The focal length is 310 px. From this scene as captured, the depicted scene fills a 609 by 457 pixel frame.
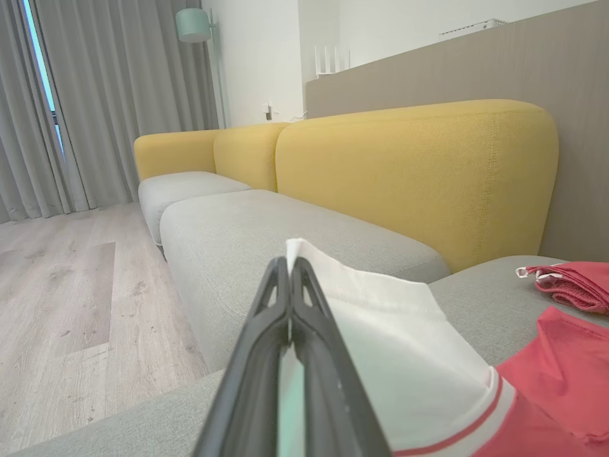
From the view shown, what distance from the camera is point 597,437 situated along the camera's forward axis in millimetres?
236

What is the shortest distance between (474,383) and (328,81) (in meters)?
1.691

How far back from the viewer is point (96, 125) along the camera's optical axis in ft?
9.404

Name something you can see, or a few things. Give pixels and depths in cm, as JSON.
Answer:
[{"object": "yellow backrest", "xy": [420, 178], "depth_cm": 83.9}]

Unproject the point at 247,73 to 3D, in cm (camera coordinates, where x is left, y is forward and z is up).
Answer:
(45.0, 246.1, 122.6)

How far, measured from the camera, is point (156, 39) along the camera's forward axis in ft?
9.676

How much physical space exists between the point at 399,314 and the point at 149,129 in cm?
352.3

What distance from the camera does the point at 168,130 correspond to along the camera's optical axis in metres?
3.182

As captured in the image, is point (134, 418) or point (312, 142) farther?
point (312, 142)

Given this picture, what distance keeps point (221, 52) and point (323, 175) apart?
7.715 feet

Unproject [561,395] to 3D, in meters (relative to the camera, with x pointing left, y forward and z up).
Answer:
(-0.234, 0.276, -0.152)

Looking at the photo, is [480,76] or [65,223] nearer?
[480,76]

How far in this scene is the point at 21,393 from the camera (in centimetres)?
76.2

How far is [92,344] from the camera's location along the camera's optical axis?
96.4 centimetres

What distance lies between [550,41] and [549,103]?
0.151 meters

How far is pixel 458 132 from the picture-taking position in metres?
0.747

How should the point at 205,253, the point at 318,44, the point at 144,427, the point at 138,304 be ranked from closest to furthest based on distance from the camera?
the point at 144,427 < the point at 205,253 < the point at 138,304 < the point at 318,44

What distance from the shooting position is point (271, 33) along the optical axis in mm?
2011
